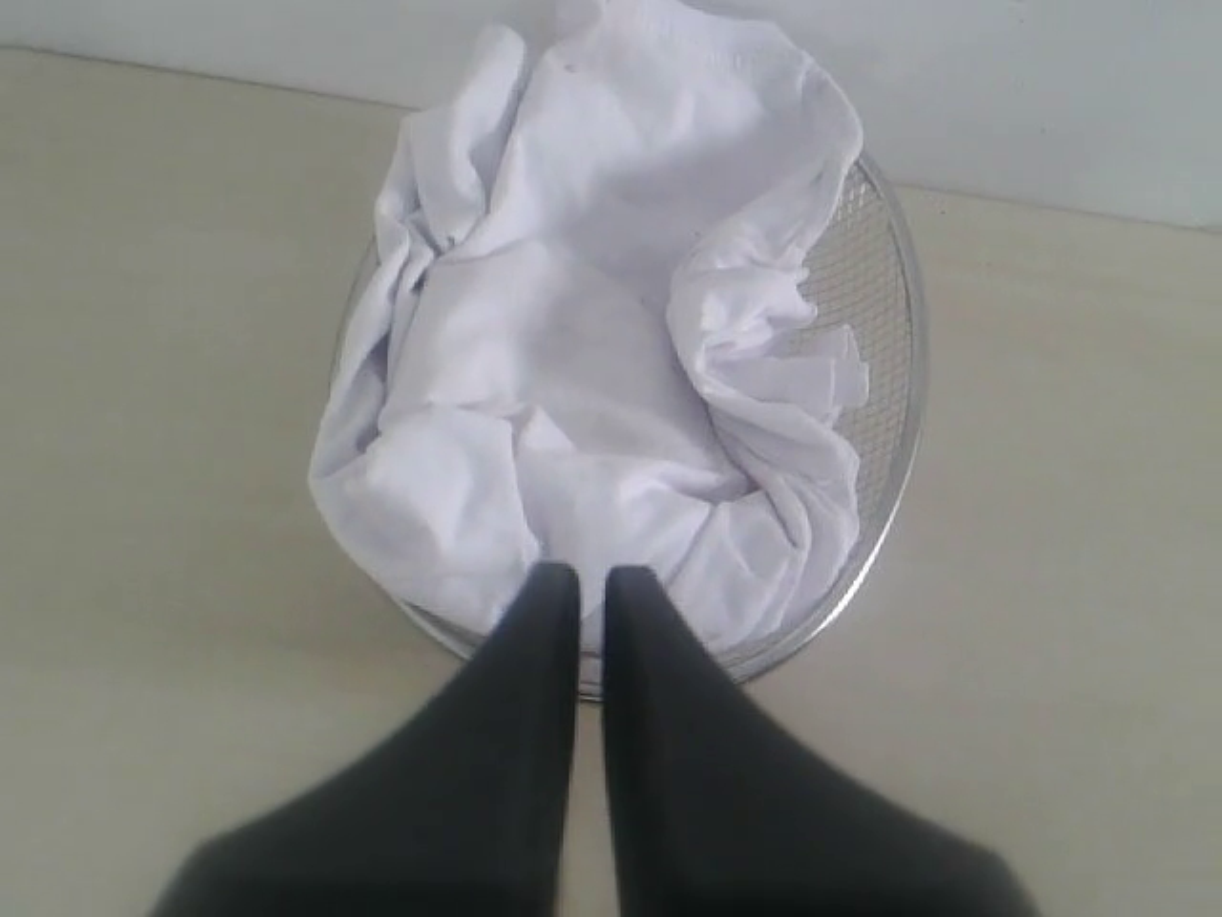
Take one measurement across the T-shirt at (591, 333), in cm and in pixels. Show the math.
Physical size ≈ 21.5 cm
Endpoints: (362, 278), (919, 412)
Apparent size = √((919 - 362)² + (412 - 278)²) = 573 px
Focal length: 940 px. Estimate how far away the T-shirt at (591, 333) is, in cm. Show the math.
Distance = focal length · physical size / apparent size = 940 · 21.5 / 573 = 35.3 cm
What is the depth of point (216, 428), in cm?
38.3
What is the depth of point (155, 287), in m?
0.418
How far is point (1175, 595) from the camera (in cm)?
40.2
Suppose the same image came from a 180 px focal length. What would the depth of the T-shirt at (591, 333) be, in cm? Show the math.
Distance = focal length · physical size / apparent size = 180 · 21.5 / 573 = 6.8 cm
